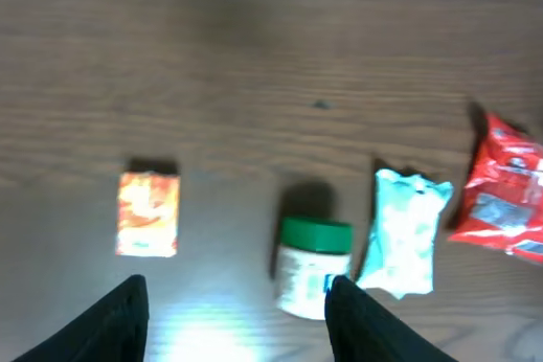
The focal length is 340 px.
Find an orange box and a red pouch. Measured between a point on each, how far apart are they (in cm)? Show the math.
Orange box: pixel (146, 188), depth: about 30.7 cm
Red pouch: pixel (515, 195), depth: about 35.1 cm
Difference across the image: about 37.2 cm
Depth difference = 35.1 - 30.7 = 4.4 cm
Distance = sqrt(difference across the image^2 + depth difference^2) = sqrt(37.2^2 + 4.4^2) = 37.5 cm
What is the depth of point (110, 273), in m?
0.330
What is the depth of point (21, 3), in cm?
31.7
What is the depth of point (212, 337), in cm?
34.5
